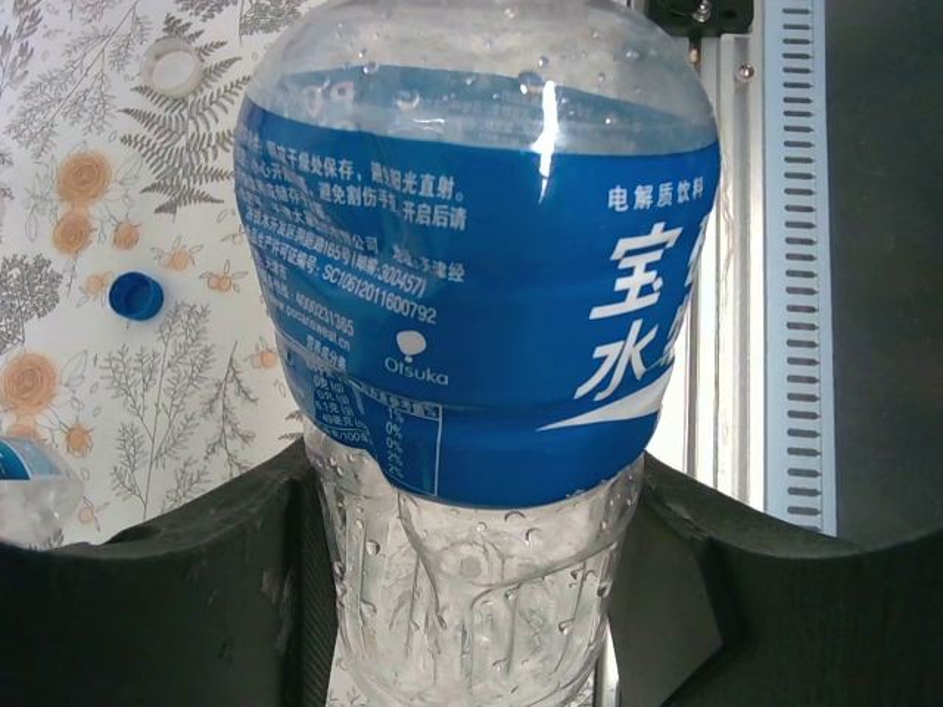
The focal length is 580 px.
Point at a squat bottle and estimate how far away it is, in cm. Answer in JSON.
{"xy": [486, 295], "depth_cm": 6.1}
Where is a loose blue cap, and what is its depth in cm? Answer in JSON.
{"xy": [134, 295], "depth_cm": 37.7}
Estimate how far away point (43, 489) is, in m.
0.335
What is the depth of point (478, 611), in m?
0.093
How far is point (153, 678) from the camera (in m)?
0.062
